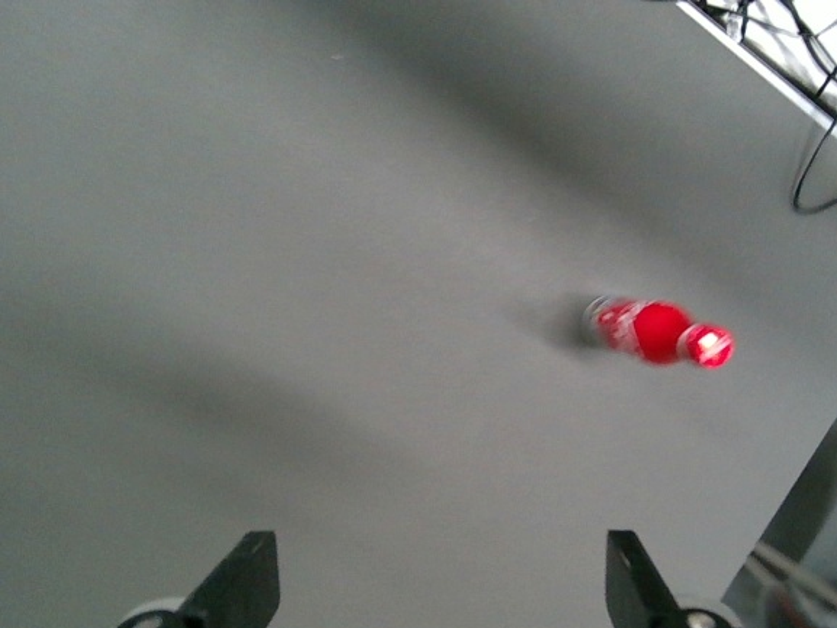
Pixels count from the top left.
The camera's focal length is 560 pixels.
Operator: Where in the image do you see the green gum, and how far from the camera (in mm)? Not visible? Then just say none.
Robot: none
Operator: Point to the coke bottle. Not visible? Then just say none.
Robot: [659, 331]
